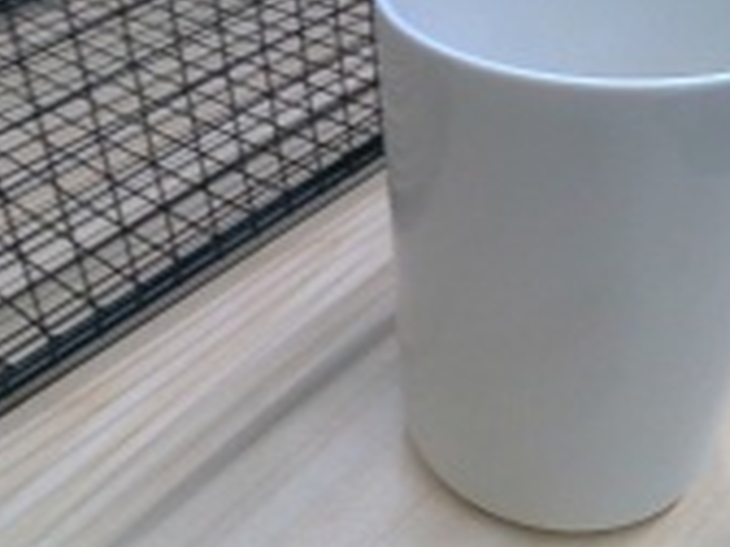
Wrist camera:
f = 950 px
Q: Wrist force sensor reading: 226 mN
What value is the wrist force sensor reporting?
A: 226 mN
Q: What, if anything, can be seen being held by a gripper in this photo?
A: nothing visible
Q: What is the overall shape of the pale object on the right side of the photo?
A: a cylinder
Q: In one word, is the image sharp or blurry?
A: blurry
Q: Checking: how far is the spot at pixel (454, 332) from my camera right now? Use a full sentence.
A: The scene depth at the spot at pixel (454, 332) is 162 mm.
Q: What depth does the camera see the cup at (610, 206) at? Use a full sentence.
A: The z-distance from the camera to the cup at (610, 206) is 133 mm.
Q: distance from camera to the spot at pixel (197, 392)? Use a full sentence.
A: From the lens, the spot at pixel (197, 392) is about 220 mm away.
